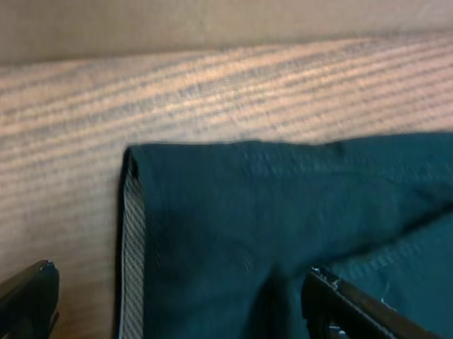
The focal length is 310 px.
gripper approach offset of the black cloth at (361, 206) (millimetres): 53
fingertip-to-black cloth lateral offset (millimetres): right 87
